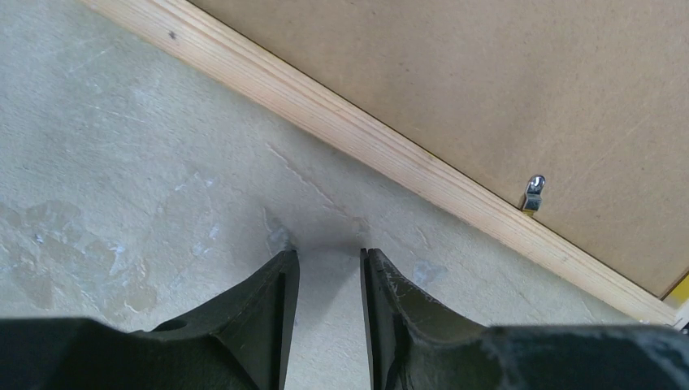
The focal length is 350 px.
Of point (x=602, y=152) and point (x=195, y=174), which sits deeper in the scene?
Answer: Point (x=602, y=152) is further.
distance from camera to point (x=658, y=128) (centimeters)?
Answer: That's 15.4 centimetres.
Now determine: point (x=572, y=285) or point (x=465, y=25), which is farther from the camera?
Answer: Farther: point (x=572, y=285)
